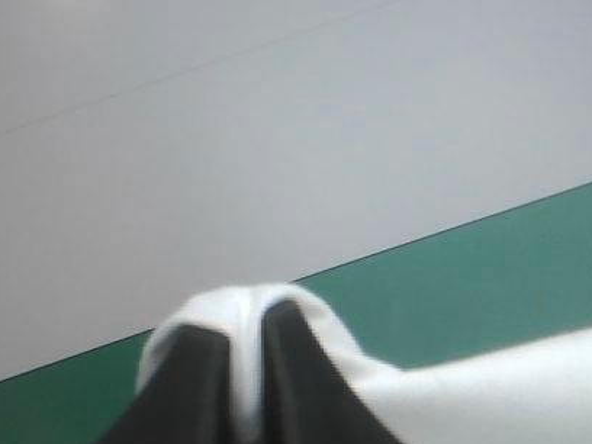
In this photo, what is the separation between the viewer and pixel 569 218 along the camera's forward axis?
0.695 m

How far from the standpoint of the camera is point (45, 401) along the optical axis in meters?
0.663

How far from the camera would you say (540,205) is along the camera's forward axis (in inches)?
28.02

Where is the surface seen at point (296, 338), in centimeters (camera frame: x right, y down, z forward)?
(0.0, 1.6, 10.3)

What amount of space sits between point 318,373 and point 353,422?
0.011 metres

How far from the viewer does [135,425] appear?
0.080 metres

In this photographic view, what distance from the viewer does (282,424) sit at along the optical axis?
8.4 centimetres

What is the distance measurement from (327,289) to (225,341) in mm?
591

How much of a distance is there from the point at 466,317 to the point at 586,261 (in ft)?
0.388

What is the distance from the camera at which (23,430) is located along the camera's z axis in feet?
2.122

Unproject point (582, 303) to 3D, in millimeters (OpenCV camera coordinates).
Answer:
(237, 67, 630)

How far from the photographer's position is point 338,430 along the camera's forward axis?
0.267 ft

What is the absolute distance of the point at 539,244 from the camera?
0.681 metres

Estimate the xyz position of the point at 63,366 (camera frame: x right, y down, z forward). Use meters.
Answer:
(-0.222, 0.137, 0.685)

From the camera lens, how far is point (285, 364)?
0.312 feet
